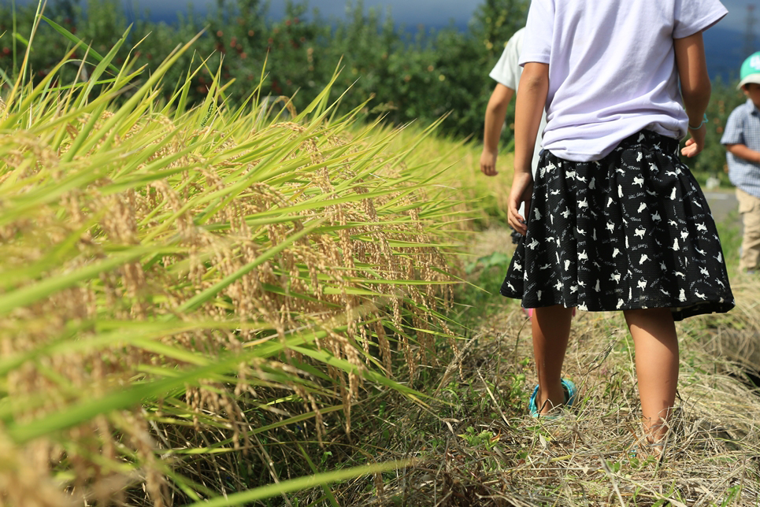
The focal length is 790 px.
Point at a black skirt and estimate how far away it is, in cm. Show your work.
Location: (620, 235)
Opposite edges: (528, 232), (720, 240)
Size in pixels = √((720 − 528)² + (240 − 232)²) = 192 px
Actual size ≈ 39.3 cm
Distance = focal length × actual size / size in pixels = 790 × 39.3 / 192 = 161.7 cm
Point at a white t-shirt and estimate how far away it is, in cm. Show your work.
Location: (513, 79)
Opposite edges: (506, 43), (535, 175)
Size in pixels = √((535 − 506)² + (175 − 43)²) = 135 px
Actual size ≈ 41.3 cm
Distance = focal length × actual size / size in pixels = 790 × 41.3 / 135 = 241.7 cm
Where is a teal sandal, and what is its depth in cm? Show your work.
Location: (568, 398)
Opposite edges: (528, 409), (576, 388)
Size in pixels = √((576 − 528)² + (409 − 388)²) = 52 px
Actual size ≈ 12.5 cm
Distance = focal length × actual size / size in pixels = 790 × 12.5 / 52 = 189.9 cm
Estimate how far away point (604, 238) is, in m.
1.645
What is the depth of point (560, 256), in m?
1.645
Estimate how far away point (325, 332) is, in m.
1.212
